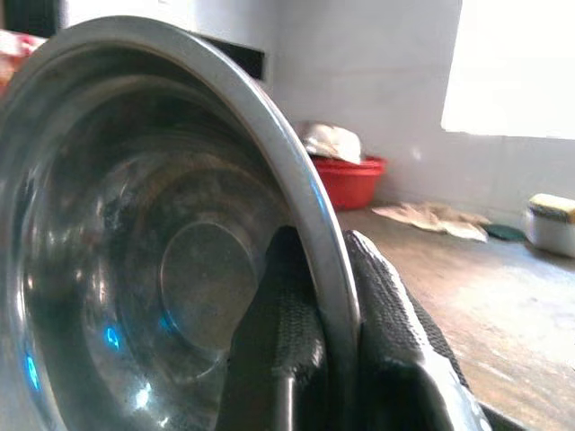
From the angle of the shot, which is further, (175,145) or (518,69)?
(518,69)

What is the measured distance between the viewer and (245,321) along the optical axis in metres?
0.061

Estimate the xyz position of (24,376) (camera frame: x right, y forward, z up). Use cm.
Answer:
(-9.7, 13.7, -6.2)

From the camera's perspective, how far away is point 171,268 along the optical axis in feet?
0.464

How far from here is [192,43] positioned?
7.3 centimetres

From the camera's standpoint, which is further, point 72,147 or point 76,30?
point 72,147

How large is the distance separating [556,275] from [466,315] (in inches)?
9.55

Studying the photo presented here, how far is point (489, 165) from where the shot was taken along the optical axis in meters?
0.793

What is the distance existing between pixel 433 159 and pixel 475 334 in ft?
2.007

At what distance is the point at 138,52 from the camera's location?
3.42 inches

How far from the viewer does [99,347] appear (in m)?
0.144

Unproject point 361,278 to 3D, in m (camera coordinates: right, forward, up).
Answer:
(0.014, 0.069, -0.013)

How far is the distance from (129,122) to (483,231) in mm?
728

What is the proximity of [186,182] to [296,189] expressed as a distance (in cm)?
7.8

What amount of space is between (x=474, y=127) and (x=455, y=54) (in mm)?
173

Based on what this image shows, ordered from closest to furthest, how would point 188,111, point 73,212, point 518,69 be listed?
point 188,111 → point 73,212 → point 518,69

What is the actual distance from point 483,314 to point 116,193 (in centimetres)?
37.4

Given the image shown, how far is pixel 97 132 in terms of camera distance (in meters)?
0.128

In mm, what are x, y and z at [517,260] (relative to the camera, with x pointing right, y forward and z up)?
(356, 558, -76)

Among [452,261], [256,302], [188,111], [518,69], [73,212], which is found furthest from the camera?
[518,69]

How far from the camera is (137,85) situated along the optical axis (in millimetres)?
110

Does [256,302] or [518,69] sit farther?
[518,69]

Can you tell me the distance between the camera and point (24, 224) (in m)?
0.137
